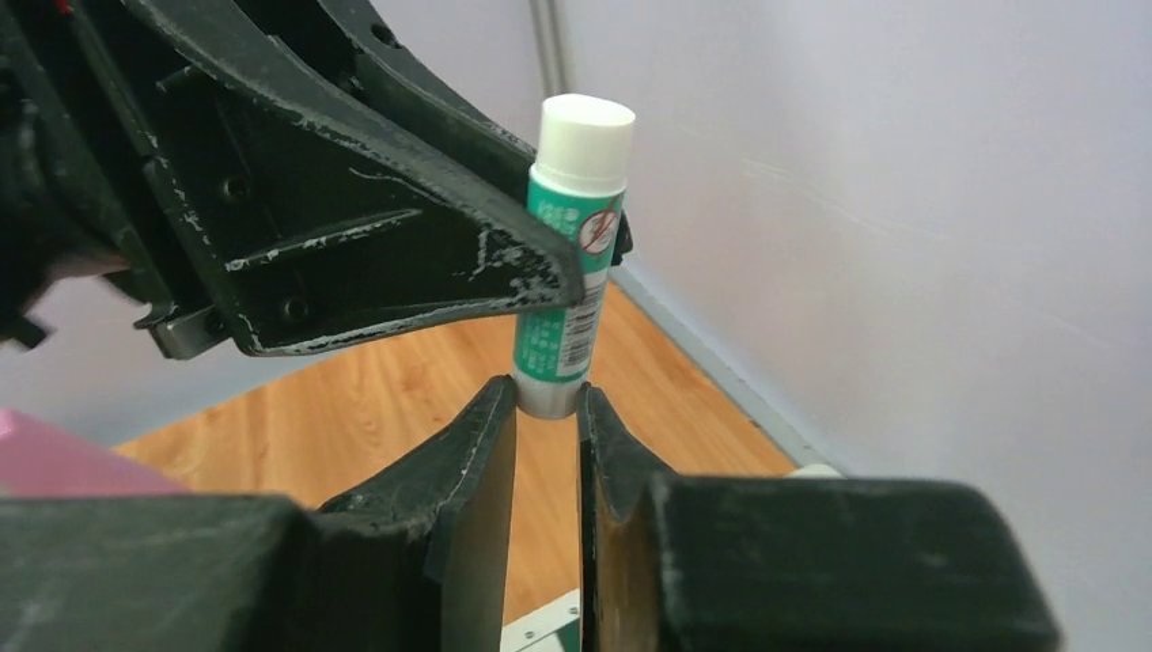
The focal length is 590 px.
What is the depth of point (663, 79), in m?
0.53
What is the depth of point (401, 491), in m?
0.08
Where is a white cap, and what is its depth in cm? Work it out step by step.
Pixel: (586, 122)
Edge pixels: (577, 193), (591, 96)
Size in the image = √((591 − 577)² + (193 − 96)²) = 98 px
Physical size ≈ 1.9 cm
Depth = focal length × physical size ÷ size in the image = 590 × 1.9 ÷ 98 = 11.4 cm
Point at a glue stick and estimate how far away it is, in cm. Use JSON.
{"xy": [578, 177], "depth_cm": 10.9}
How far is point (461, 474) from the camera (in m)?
0.09
